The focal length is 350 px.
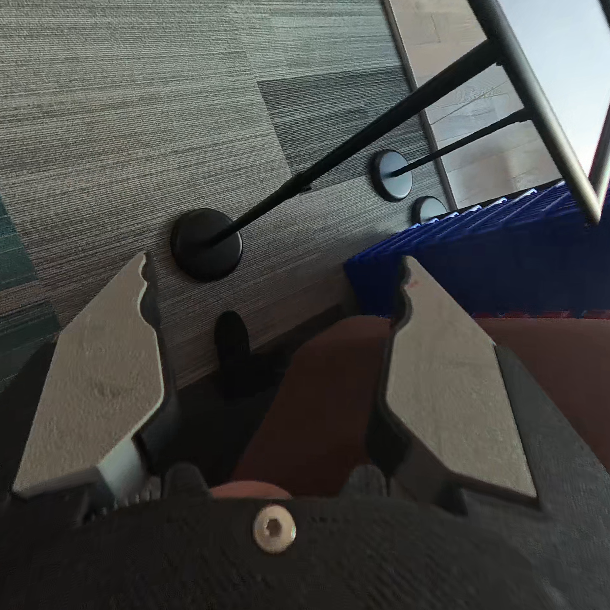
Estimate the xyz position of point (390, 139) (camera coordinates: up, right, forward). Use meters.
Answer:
(0.794, 0.396, 1.661)

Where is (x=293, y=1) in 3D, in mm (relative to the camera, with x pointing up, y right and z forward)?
(1275, -55, 1385)

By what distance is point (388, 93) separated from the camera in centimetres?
166.6

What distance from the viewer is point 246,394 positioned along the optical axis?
117.7 centimetres

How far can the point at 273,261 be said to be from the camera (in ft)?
4.247

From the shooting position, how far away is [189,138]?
3.713 ft

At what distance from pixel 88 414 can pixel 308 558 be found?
0.160ft

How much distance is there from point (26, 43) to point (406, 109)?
1.126 m

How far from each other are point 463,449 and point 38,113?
127.3cm

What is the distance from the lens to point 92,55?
972mm

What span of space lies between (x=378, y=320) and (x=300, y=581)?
40.4 cm

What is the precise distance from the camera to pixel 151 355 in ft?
0.271

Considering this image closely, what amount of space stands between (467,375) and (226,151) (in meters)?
1.300

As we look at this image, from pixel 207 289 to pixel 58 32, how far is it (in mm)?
874

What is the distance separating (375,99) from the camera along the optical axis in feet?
5.319

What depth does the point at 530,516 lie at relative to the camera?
6.1cm

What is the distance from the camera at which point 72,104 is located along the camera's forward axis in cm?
94.2

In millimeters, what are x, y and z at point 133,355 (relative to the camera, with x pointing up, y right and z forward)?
(-12, -42, 81)
